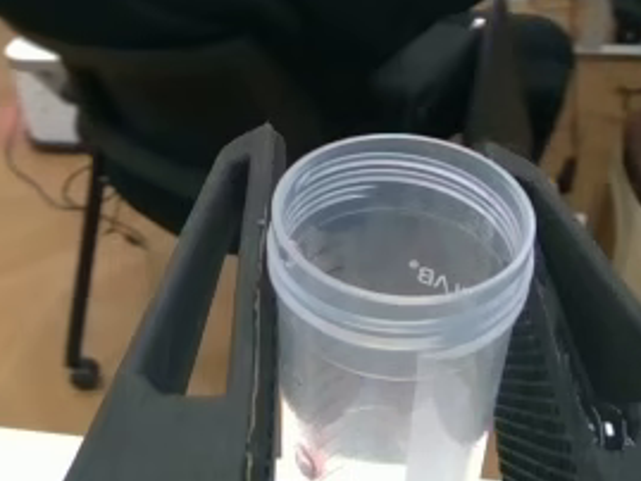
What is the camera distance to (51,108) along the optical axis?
6.738 ft

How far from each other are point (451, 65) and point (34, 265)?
44.55 inches

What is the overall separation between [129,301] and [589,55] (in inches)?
65.20

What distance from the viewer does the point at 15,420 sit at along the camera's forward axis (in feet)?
4.57

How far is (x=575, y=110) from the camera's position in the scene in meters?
2.14

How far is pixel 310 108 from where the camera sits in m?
0.90

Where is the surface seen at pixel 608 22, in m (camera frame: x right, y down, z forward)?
(0.930, -0.704, 2.461)

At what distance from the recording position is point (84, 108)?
1.14 meters

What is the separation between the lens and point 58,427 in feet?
4.52

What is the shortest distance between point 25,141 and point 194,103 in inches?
56.84

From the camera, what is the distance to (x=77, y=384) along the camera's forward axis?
4.696 feet

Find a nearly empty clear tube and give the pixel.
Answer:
[399, 313]

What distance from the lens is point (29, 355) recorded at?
4.974 feet

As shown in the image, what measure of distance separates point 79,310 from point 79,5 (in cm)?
69.0

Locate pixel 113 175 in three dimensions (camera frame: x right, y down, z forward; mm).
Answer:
(-323, -103, 1201)
